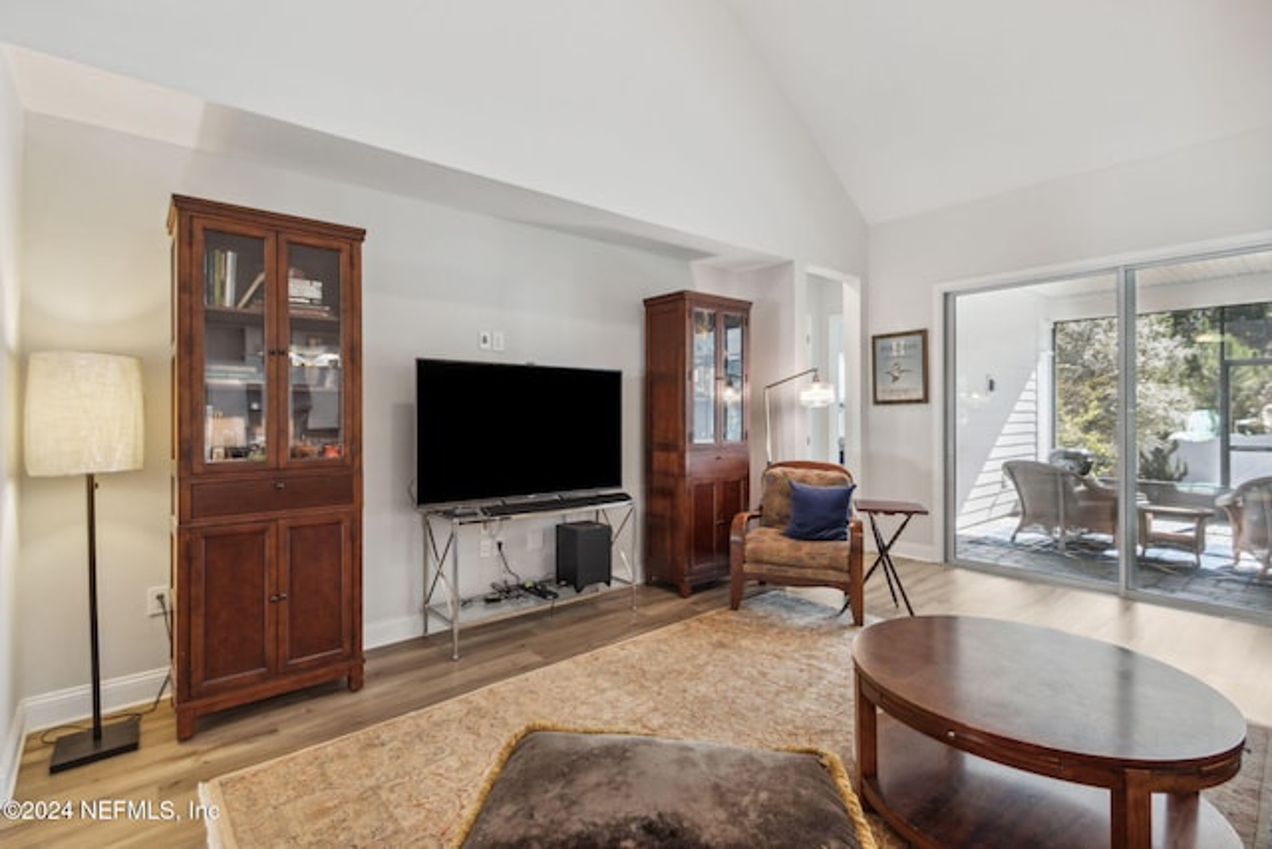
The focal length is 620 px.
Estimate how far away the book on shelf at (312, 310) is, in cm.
273.2
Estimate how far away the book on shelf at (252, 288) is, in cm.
258.6
